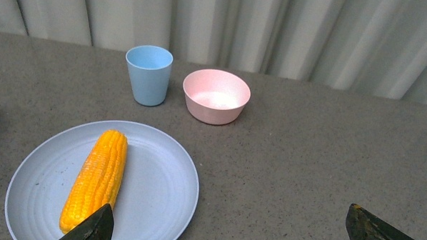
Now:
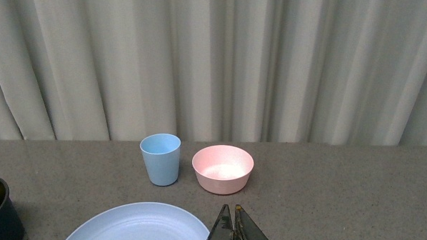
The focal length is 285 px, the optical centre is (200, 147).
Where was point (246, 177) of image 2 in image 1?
[239, 109]
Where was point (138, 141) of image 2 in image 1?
[124, 52]
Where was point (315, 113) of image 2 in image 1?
[324, 51]
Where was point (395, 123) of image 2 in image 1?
[405, 76]
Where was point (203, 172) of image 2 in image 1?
[193, 97]
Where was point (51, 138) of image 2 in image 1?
[22, 33]
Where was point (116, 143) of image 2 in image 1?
[98, 50]
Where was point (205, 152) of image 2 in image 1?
[198, 75]
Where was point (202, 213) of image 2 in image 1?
[187, 141]
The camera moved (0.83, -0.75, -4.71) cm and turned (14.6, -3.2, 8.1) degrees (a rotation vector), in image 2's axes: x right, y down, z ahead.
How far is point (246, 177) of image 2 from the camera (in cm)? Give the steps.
Match in image 1: (239, 109)
Lens distortion: small
Corrected for the turn = (239, 109) rotated by (-14.6, 3.2, -8.1) degrees = (255, 175)
Shift in x = 255 - 246 = 9 px, too small to triangulate
Depth by eye ≈ 52.7 cm
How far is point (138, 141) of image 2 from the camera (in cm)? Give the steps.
Match in image 1: (124, 52)
Lens distortion: small
Corrected for the turn = (124, 52) rotated by (-14.6, 3.2, -8.1) degrees = (137, 138)
Shift in y = 138 - 141 = -3 px, too small to triangulate
Depth by eye ≈ 71.5 cm
